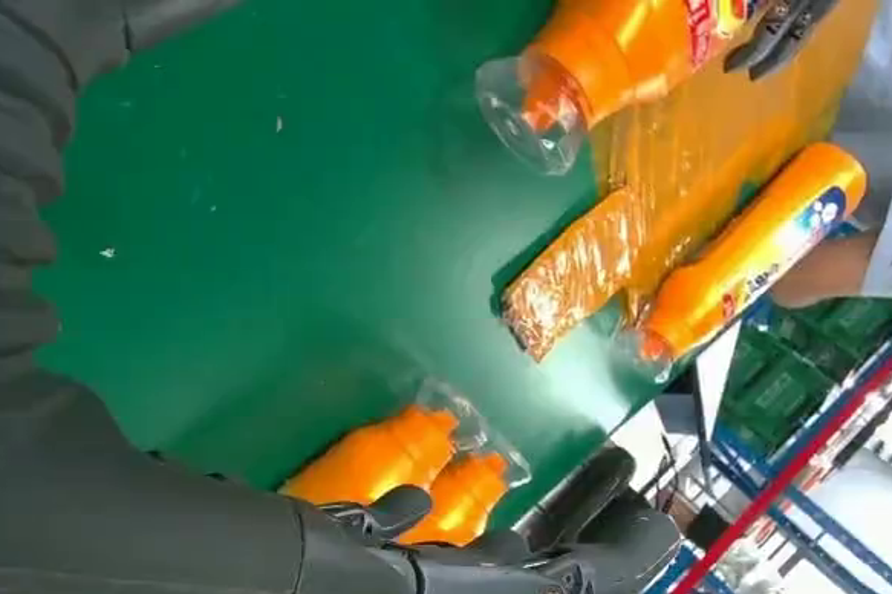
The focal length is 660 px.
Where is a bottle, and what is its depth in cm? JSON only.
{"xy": [808, 198], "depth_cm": 60.0}
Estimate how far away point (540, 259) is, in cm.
47.2
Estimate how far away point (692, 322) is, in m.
0.604
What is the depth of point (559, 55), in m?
0.298
